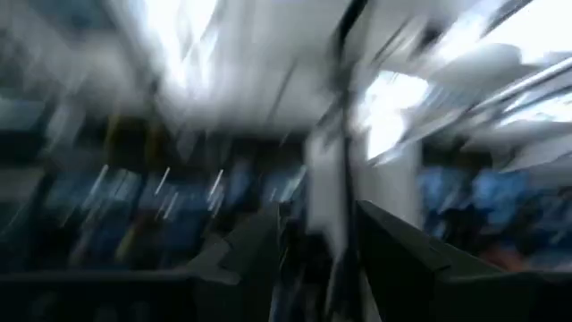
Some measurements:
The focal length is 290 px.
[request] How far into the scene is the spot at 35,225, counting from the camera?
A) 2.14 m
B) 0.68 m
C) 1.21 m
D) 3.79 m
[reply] A) 2.14 m
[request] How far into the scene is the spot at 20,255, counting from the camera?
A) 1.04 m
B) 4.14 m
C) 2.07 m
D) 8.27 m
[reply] C) 2.07 m
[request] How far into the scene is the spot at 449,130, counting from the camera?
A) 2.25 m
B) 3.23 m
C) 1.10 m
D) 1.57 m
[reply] A) 2.25 m
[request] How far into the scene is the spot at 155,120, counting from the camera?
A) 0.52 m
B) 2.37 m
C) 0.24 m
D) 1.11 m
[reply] B) 2.37 m
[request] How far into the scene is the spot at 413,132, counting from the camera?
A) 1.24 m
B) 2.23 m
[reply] B) 2.23 m
